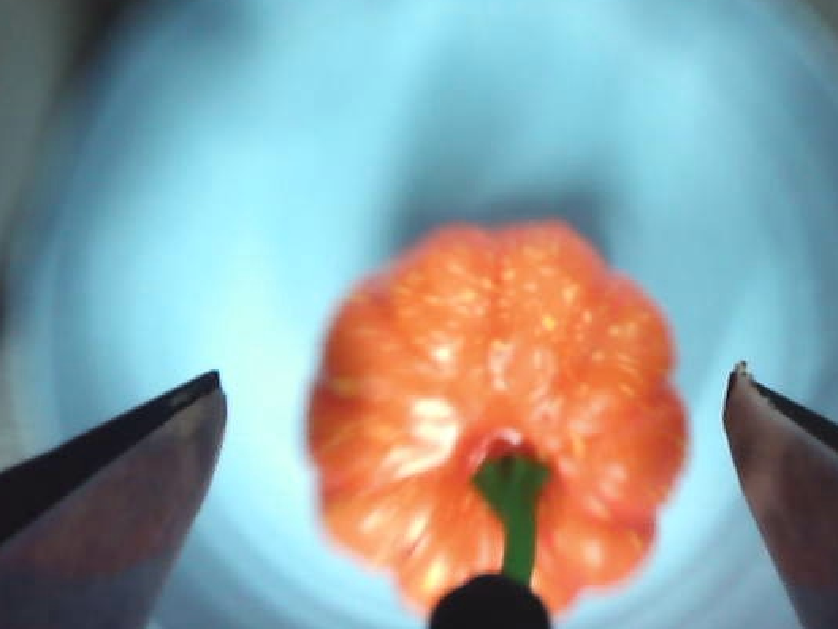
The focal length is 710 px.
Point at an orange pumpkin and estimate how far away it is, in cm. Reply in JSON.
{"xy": [496, 406], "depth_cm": 12.9}
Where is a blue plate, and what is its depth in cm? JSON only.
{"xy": [198, 160], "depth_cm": 17.9}
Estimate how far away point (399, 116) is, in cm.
18.2
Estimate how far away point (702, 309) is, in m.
0.18
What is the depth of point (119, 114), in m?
0.17
